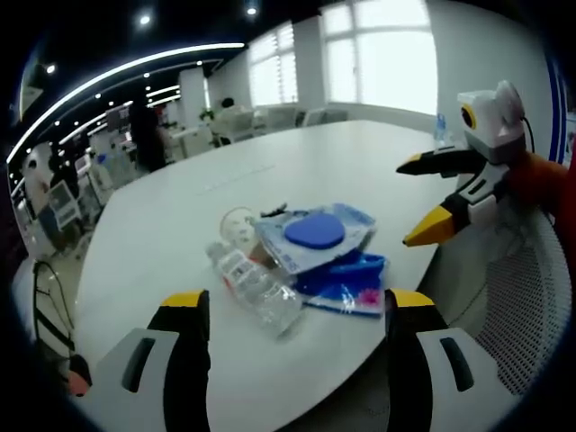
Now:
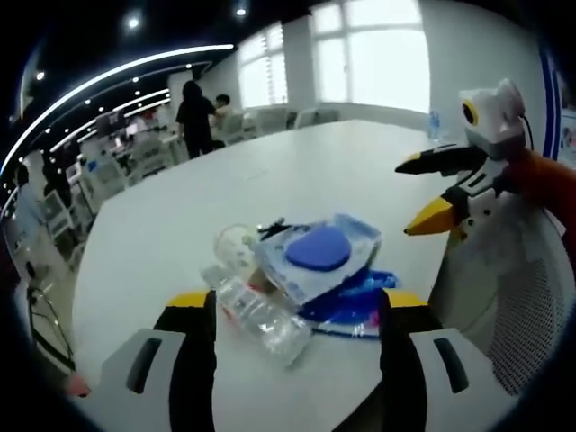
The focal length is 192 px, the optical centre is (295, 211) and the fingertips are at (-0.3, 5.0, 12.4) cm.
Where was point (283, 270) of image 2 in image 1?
[280, 245]
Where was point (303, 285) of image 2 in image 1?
[297, 258]
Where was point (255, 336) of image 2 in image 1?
[250, 304]
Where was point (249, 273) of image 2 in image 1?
[249, 247]
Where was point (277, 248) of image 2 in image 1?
[276, 227]
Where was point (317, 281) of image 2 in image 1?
[310, 256]
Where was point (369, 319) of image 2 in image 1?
[359, 296]
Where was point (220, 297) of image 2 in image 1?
[222, 267]
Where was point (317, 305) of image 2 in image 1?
[309, 278]
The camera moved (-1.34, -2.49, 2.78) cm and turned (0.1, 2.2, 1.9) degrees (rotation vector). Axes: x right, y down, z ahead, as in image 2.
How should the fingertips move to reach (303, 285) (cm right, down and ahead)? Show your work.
In image 1: (297, 258)
Lens distortion: too large to triangulate
Depth ≈ 20.9 cm
Right of the camera ≈ 0.9 cm
Down from the camera ≈ 8.6 cm
Offset = (right, down, depth) − fingertips = (0.9, 8.6, 20.9) − (-0.3, 5.0, 12.4) = (1.2, 3.6, 8.5) cm
Would closing now pinch that exact spot? no
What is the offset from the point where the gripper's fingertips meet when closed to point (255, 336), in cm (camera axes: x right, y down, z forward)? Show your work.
In image 1: (250, 304)
Lens distortion: too large to triangulate
Depth ≈ 16.8 cm
Right of the camera ≈ -4.3 cm
Down from the camera ≈ 13.3 cm
Offset = (right, down, depth) − fingertips = (-4.3, 13.3, 16.8) − (-0.3, 5.0, 12.4) = (-4.0, 8.3, 4.4) cm
Would closing now pinch that exact spot? no
